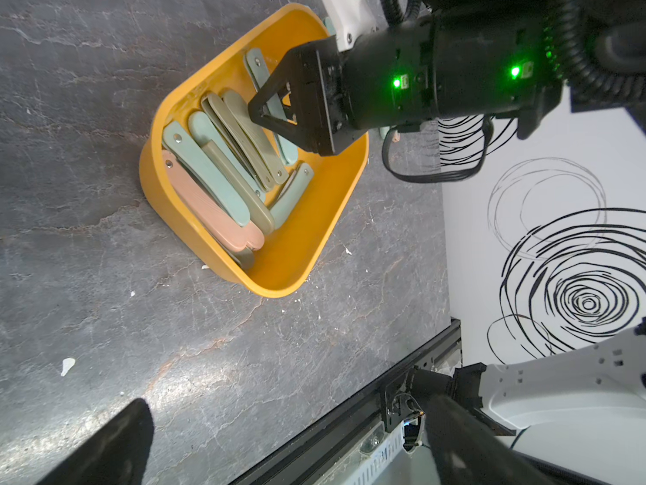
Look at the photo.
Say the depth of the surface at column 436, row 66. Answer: Around 0.172 meters.
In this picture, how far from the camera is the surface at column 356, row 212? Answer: I'd estimate 0.447 meters.
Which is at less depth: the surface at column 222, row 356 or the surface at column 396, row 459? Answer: That would be the surface at column 222, row 356.
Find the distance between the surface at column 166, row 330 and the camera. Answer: 0.219 meters from the camera.
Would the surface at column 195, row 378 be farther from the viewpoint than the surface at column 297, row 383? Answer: No
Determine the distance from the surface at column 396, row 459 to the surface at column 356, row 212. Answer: 0.381 meters or so.
